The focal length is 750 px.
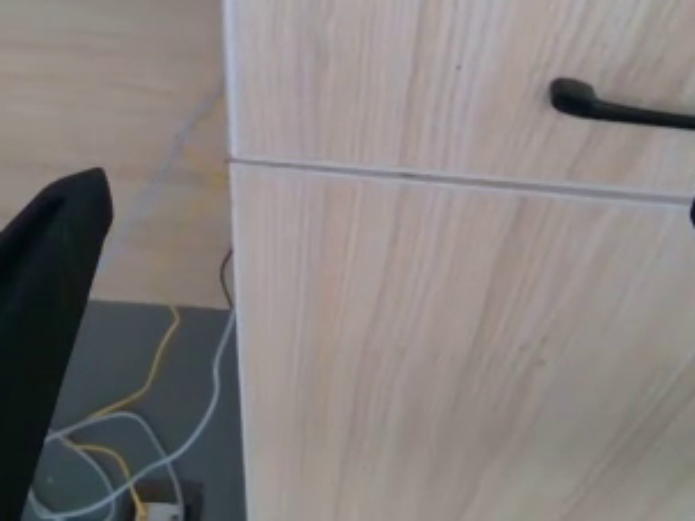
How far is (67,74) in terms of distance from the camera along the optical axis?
97.8 centimetres

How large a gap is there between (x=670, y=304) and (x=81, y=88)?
2.589 feet

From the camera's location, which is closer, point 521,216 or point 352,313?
point 521,216

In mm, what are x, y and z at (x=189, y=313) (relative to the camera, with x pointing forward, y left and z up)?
(1299, 271, -91)

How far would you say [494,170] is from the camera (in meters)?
0.426

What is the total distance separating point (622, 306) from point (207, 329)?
0.874 metres

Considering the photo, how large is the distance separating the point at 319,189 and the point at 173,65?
0.593m

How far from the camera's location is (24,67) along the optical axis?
97.3cm

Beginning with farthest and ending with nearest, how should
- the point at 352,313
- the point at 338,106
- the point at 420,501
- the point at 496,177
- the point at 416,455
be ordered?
the point at 420,501 > the point at 416,455 > the point at 352,313 > the point at 496,177 > the point at 338,106

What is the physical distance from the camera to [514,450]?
0.668m

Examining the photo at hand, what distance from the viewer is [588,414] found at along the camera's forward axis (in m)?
0.621

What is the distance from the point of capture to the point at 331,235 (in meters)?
0.478

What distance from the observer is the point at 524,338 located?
562mm

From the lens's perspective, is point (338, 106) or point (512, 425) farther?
point (512, 425)

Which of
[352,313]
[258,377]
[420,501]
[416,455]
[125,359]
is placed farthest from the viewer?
[125,359]

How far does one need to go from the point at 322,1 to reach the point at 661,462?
53.0 cm

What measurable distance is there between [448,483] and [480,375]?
0.172 m

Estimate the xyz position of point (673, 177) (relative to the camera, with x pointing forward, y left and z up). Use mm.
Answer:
(426, -186, 47)

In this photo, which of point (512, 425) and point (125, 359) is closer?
point (512, 425)

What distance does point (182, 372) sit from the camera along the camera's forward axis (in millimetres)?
1240

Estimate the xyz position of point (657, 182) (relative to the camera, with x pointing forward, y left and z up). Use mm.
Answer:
(431, -179, 45)

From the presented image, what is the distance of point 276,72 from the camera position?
37.1 centimetres

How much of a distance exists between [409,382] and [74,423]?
77.0 centimetres
